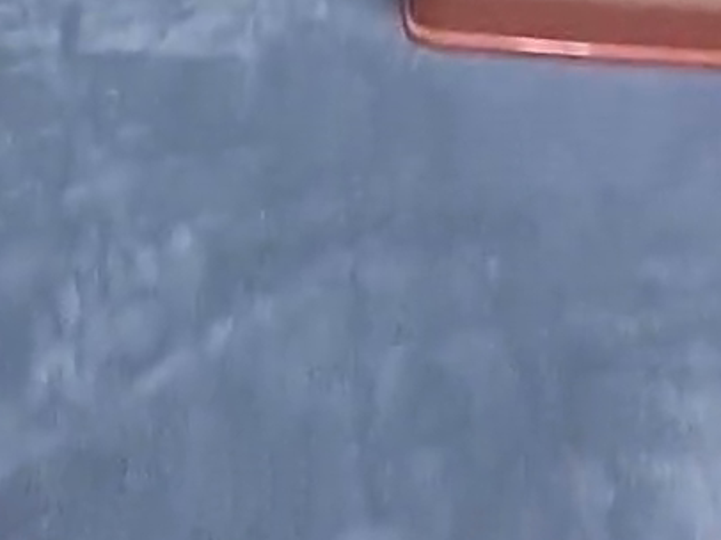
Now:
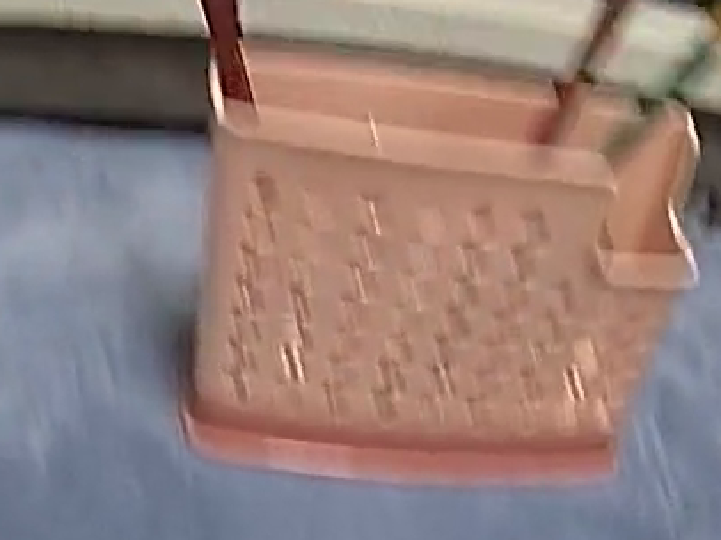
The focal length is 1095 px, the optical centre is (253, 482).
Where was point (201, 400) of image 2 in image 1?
out of view
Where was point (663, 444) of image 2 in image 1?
out of view
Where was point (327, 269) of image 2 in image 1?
out of view
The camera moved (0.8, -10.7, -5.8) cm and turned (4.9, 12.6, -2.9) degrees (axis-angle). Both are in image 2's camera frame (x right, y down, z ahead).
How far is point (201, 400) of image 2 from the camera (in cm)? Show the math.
Match in image 1: out of view, so can't triangulate
Depth: about 43.1 cm
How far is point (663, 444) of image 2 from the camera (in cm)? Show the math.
Match in image 1: out of view, so can't triangulate
Depth: about 47.4 cm
